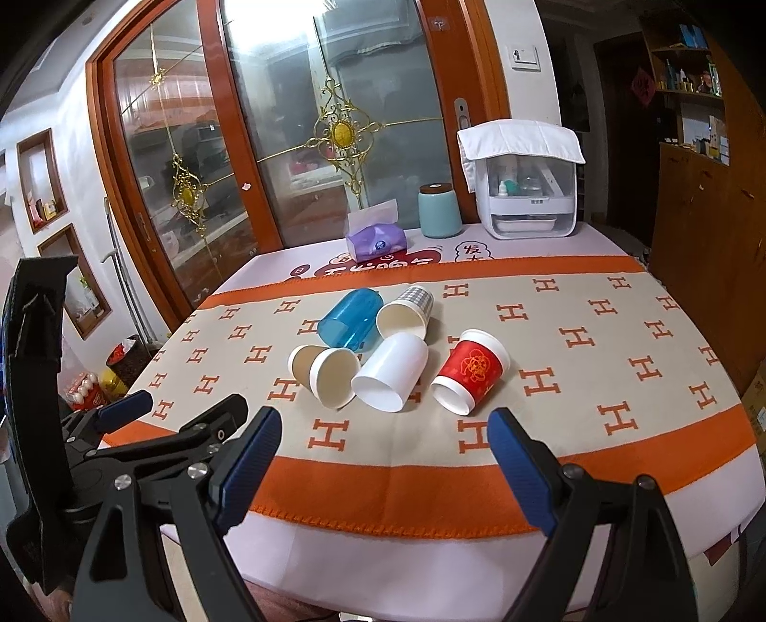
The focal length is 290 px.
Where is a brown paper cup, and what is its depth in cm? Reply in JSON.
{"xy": [323, 371], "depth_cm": 32.5}
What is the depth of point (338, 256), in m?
0.766
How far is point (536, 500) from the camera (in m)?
0.072
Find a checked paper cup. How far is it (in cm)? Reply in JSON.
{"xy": [404, 314], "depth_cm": 39.7}
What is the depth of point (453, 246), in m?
0.675
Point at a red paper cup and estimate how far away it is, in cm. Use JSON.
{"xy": [472, 371], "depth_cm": 28.9}
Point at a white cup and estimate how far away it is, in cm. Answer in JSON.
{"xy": [389, 371], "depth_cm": 31.5}
